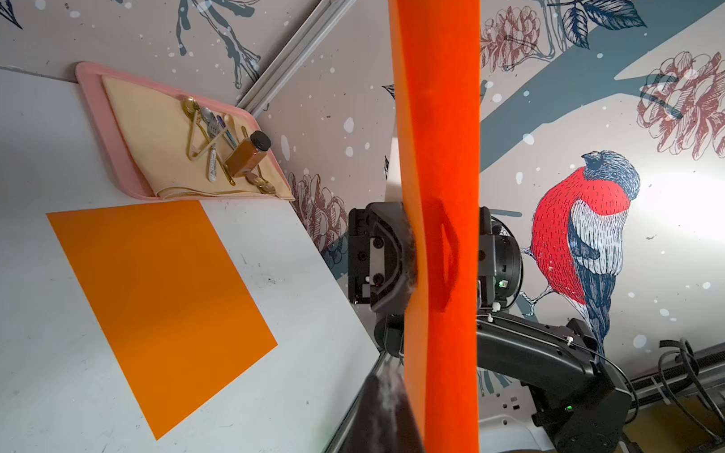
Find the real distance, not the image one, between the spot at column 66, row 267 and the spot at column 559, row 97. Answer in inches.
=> 32.2 inches
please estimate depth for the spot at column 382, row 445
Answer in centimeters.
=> 7.0 centimeters
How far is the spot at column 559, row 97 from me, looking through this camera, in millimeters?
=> 564 millimeters
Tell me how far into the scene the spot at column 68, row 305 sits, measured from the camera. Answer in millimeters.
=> 372 millimeters
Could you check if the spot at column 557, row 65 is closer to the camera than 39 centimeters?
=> no
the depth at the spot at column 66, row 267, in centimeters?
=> 38.9 centimeters
